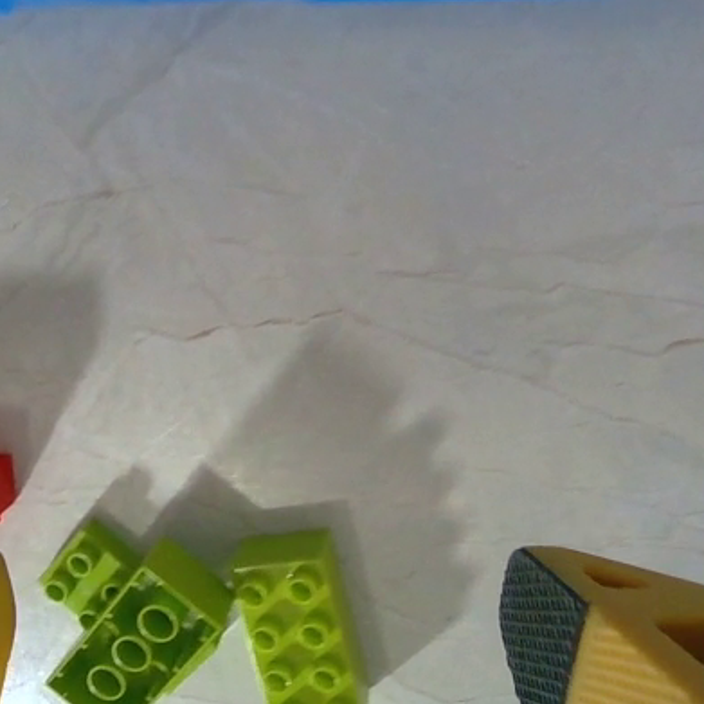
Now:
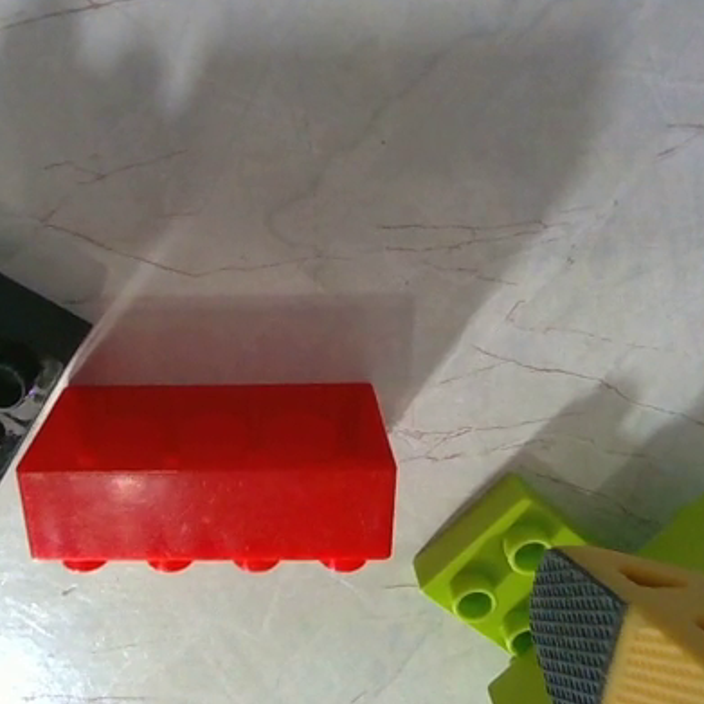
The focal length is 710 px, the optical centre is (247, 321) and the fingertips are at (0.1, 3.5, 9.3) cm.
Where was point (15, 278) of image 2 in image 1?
out of view
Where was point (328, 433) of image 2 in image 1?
out of view
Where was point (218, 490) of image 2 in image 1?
out of view
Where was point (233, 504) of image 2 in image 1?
out of view
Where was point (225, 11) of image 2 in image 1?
out of view
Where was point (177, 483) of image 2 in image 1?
out of view
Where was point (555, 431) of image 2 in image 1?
[112, 494]
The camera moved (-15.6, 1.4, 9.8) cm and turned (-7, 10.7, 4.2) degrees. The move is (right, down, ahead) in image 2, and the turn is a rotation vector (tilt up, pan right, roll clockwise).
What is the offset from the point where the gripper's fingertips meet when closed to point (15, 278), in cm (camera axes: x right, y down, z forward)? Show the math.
Same point in image 1: out of view, so can't triangulate
Estimated depth ≈ 13.9 cm
Right of the camera = (x - centre x) · depth / focal length = (15 - 247) · 13.9 / 710 = -4.5 cm
Down from the camera = (y - centre y) · depth / focal length = (278 - 321) · 13.9 / 710 = -0.8 cm
From the fingertips = (right, down, depth) - fingertips = (-4.5, -0.8, 13.9) - (0.1, 3.5, 9.3) = (-4.6, -4.3, 4.6) cm
Would the fingertips close on that exact spot? no
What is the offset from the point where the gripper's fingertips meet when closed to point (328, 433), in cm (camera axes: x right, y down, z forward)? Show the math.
Same point in image 1: out of view, so can't triangulate
Estimated depth ≈ 12.7 cm
Right of the camera = (x - centre x) · depth / focal length = (328 - 247) · 12.7 / 710 = 1.4 cm
Down from the camera = (y - centre y) · depth / focal length = (433 - 321) · 12.7 / 710 = 2.0 cm
From the fingertips = (right, down, depth) - fingertips = (1.4, 2.0, 12.7) - (0.1, 3.5, 9.3) = (1.3, -1.5, 3.4) cm
Would the fingertips close on that exact spot? no
